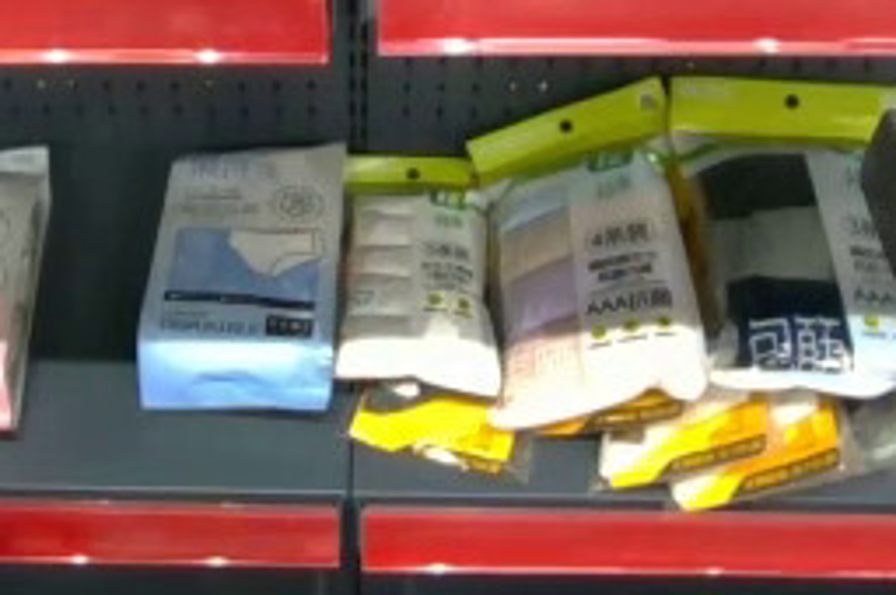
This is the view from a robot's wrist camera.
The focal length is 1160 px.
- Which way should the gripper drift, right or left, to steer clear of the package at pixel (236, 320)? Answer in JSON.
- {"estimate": "right"}
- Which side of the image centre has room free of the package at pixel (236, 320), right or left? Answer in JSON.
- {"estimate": "right"}
